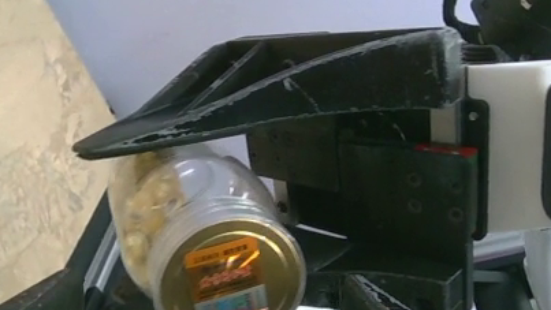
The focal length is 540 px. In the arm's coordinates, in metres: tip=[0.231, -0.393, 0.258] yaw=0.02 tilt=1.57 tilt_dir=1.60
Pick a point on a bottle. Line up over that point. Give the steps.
Bottle: at (207, 246)
Going straight down, the gripper lands at: (208, 283)
Offset right in the picture ≈ -0.017 m
Offset up in the picture ≈ -0.002 m
Picture right, in the arm's axes = (cos(yaw), sin(yaw)) = (cos(0.02), sin(0.02)) = (1.000, 0.020)
Picture up, in the arm's axes = (-sin(yaw), cos(yaw)) = (-0.020, 1.000)
Move = offset right × picture right + offset up × picture up = -0.017 × (1.000, 0.020) + (-0.002) × (-0.020, 1.000) = (-0.017, -0.002) m
New position = tip + move = (0.231, -0.393) + (-0.017, -0.002) = (0.214, -0.395) m
Length of the move = √((-0.017)² + (-0.002)²) = 0.017 m
Lined up already (within 0.02 m)? 0.017 < 0.02, so yes
